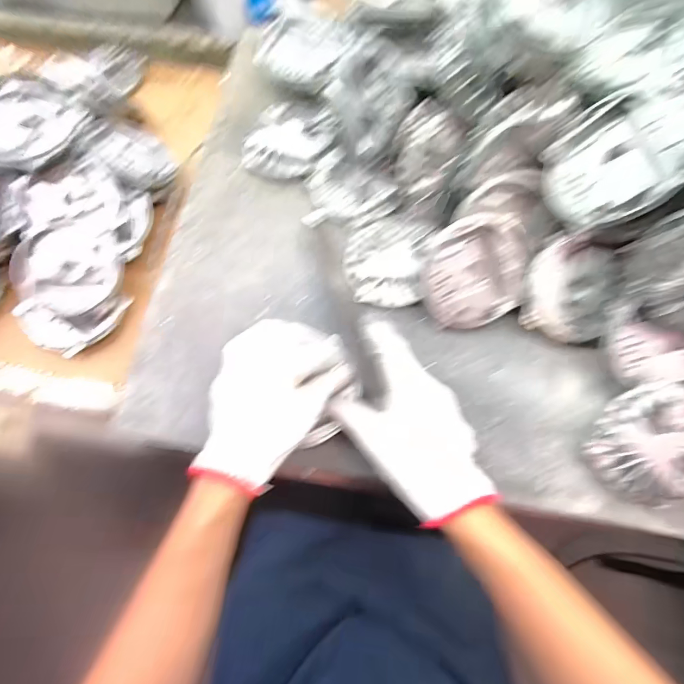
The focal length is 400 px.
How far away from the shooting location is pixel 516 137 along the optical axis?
42.6 centimetres

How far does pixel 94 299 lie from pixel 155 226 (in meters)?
0.13

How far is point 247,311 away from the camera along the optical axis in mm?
464

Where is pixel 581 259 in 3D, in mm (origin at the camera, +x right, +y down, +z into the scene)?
(250, -84, 426)

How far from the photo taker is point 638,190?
365 millimetres

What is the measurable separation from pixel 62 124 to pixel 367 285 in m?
0.45

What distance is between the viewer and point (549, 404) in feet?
1.37

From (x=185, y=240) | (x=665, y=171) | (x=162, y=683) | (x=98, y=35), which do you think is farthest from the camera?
(x=98, y=35)

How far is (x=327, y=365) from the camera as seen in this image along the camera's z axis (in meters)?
0.39

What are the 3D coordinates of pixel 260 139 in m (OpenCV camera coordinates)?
(-0.102, -0.252, 0.526)

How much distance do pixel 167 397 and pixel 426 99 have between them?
42.5 centimetres

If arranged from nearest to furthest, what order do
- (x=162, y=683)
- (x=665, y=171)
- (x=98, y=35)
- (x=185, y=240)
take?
(x=162, y=683), (x=665, y=171), (x=185, y=240), (x=98, y=35)

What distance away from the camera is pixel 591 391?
41.5 centimetres

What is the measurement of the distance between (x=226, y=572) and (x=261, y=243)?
1.172 ft

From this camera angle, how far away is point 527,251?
42.6 cm

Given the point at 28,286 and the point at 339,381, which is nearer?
the point at 339,381

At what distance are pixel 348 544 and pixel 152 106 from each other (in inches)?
27.79

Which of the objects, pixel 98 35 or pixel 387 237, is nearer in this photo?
pixel 387 237

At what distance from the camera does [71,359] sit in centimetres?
50.2

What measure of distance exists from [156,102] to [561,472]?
762mm

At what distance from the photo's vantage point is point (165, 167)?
1.889ft

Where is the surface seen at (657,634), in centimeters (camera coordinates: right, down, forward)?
(85.3, 79.3, 102.7)
